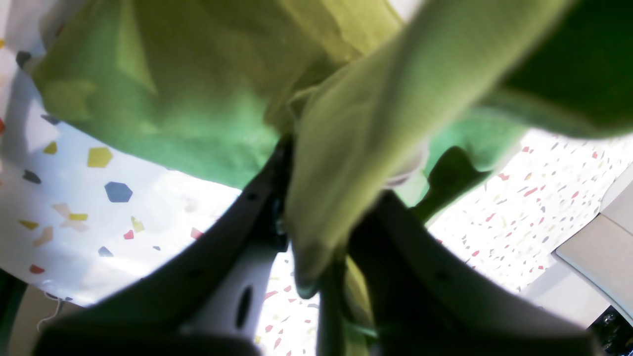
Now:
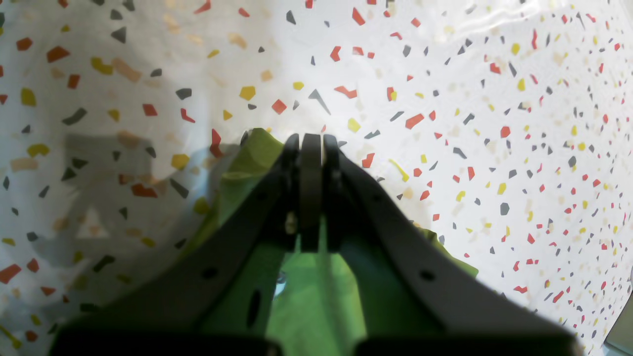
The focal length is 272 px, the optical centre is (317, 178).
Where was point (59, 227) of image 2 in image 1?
out of view
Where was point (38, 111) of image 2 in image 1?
out of view
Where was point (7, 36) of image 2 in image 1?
out of view
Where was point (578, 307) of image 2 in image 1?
[540, 206]
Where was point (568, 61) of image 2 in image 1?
out of view
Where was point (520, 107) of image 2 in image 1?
out of view
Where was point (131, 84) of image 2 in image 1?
out of view
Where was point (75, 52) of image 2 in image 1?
out of view
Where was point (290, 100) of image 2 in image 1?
out of view
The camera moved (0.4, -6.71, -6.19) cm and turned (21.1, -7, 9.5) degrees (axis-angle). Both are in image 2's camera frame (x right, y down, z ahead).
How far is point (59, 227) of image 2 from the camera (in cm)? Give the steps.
In image 1: out of view, so can't triangulate
Depth ≈ 18.1 cm
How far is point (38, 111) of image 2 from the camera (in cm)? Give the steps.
In image 1: out of view, so can't triangulate
Depth ≈ 17.0 cm
